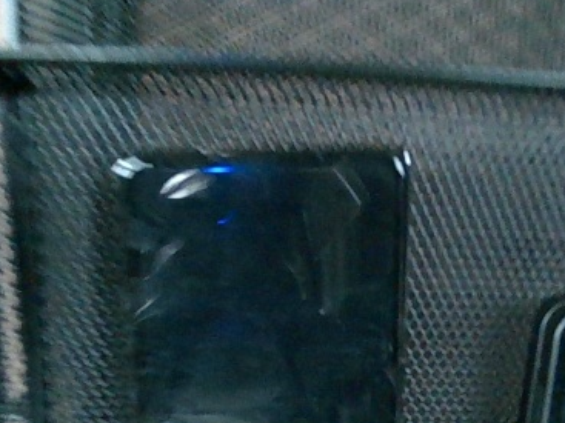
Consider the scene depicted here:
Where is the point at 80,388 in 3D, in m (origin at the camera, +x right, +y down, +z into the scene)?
(-0.060, 0.053, 0.175)

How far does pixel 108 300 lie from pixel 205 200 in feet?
0.161

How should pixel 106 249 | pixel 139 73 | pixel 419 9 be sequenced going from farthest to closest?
pixel 419 9, pixel 106 249, pixel 139 73

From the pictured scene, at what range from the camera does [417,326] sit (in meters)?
0.175

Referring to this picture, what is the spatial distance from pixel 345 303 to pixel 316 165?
36 mm

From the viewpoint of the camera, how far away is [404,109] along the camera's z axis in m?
0.160

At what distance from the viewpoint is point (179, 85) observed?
15.0 centimetres

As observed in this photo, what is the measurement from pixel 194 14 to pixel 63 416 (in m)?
0.177

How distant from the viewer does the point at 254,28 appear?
273mm

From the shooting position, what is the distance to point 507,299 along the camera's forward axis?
7.01 inches

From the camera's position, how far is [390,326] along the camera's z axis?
6.07 inches

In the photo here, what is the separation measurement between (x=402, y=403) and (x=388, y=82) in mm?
85

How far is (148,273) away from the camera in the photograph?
0.149 m

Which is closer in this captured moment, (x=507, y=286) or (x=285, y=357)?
(x=285, y=357)

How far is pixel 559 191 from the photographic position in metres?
0.176

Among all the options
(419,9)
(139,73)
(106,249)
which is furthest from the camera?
(419,9)

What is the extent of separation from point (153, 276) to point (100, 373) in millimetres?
47

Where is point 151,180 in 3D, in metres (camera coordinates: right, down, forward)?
(-0.031, -0.007, 0.146)

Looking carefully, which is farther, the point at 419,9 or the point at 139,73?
the point at 419,9

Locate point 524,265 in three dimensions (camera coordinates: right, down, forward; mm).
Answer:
(73, 16, 178)

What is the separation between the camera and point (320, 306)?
15.2 cm

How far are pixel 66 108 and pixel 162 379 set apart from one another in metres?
0.074

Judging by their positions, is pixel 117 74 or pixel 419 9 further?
pixel 419 9
